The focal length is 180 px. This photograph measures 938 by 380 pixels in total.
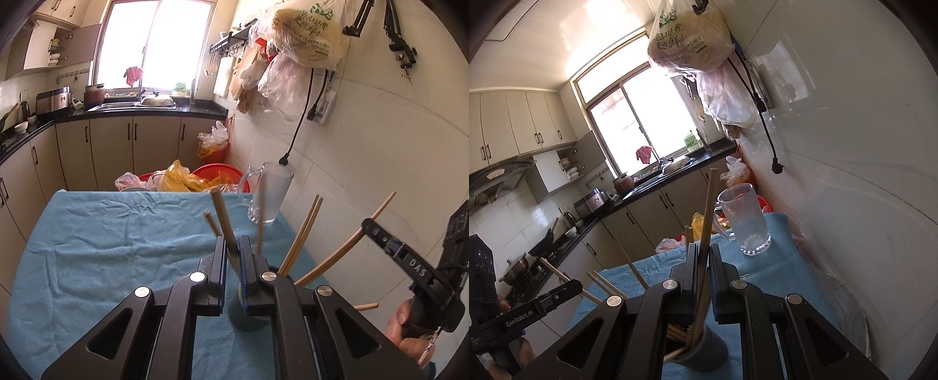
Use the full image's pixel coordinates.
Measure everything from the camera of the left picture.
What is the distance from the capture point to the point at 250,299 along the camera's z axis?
2.74 inches

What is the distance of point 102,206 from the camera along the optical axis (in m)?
0.375

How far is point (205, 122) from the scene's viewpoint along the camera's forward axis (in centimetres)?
127.8

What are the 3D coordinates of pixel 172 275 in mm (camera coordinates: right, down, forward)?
(-110, 148, 294)

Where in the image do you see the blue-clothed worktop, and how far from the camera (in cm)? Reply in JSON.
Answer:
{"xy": [103, 249], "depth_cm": 28.5}

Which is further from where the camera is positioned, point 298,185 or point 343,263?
point 298,185

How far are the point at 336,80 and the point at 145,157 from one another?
133.3 centimetres

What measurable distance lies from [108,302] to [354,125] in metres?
0.676

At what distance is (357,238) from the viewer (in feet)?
0.587

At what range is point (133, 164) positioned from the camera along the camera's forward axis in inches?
50.24

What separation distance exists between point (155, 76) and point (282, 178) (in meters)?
1.748

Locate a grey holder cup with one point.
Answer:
(245,317)

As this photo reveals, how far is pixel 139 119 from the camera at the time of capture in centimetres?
109.5

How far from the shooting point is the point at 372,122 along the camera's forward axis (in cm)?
32.8

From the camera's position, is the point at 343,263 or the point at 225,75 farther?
the point at 225,75

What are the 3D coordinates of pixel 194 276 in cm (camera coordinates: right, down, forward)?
(-1.8, 3.9, 7.8)

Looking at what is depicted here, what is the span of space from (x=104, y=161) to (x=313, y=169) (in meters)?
1.445

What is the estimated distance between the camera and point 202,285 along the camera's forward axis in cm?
7.4

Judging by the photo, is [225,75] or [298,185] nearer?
[298,185]
